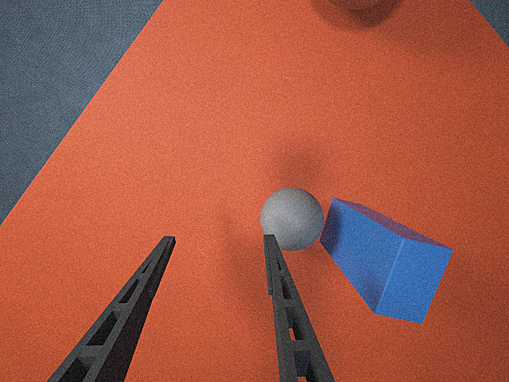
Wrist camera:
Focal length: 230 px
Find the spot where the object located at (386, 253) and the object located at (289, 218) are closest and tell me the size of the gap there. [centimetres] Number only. 1.4
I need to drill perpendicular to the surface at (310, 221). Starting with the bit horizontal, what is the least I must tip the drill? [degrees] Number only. 64
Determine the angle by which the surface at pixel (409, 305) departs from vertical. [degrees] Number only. 90
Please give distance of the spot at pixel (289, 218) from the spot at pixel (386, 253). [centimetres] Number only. 7.0
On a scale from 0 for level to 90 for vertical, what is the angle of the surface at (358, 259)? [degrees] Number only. 90
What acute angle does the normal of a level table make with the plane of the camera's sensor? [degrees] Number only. 80
